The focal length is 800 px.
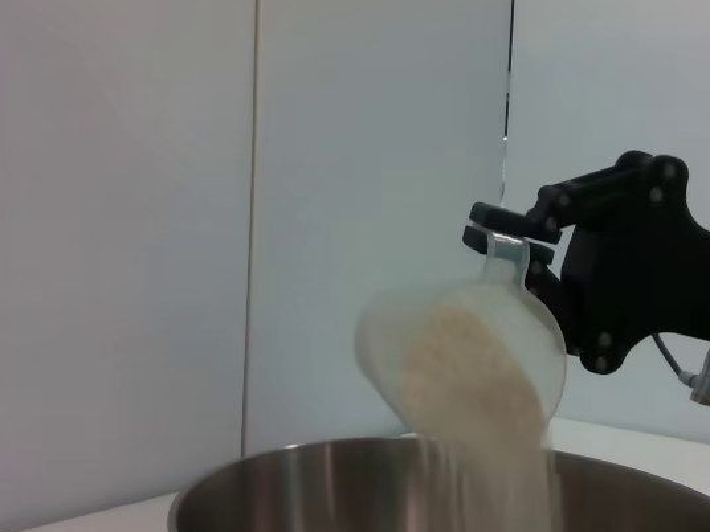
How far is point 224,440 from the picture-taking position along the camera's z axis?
64.1cm

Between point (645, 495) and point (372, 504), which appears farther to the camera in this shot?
point (372, 504)

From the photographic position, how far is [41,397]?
527 millimetres

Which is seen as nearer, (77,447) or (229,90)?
(77,447)

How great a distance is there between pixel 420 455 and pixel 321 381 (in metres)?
0.328

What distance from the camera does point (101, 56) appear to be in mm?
543

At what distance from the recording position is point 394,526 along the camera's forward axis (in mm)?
391

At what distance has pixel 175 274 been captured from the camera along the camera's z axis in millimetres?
598

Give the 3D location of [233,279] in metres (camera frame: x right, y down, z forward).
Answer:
(-0.096, 0.011, 0.640)

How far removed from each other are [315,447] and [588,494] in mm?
128

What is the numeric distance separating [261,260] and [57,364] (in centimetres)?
18.7

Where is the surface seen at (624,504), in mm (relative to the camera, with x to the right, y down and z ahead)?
(119, 106, 354)

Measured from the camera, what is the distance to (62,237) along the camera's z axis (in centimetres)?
53.0

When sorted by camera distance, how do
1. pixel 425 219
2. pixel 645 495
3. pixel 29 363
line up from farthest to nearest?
1. pixel 425 219
2. pixel 29 363
3. pixel 645 495

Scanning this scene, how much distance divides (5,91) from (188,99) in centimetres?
13.6

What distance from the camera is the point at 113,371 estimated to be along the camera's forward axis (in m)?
0.564

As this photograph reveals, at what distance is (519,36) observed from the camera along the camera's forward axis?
944 millimetres

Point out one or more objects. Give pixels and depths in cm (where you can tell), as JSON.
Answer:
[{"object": "bowl", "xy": [290, 510], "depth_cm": 37.0}, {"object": "cup", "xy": [466, 363]}, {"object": "rice", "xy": [494, 404]}]
